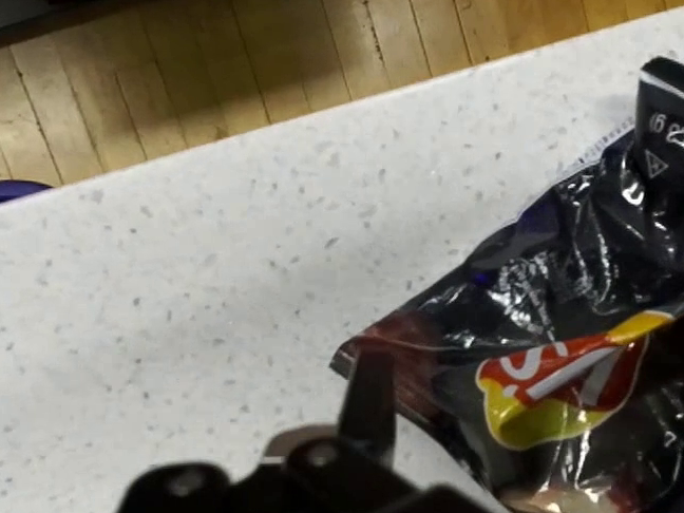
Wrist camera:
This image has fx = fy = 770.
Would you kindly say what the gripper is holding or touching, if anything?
The gripper's finger is over the edge of the black packet, but it isn't clear whether it is touching it.
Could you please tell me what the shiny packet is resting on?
The shiny packet is resting on a white speckled surface.
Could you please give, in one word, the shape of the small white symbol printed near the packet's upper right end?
Triangle
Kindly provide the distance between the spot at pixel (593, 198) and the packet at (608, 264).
21 mm
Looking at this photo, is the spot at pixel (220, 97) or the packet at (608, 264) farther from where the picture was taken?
the spot at pixel (220, 97)
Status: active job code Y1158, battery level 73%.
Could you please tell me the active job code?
The active job code is Y1158.
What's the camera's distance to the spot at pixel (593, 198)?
228 mm
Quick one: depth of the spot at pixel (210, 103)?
1122 mm
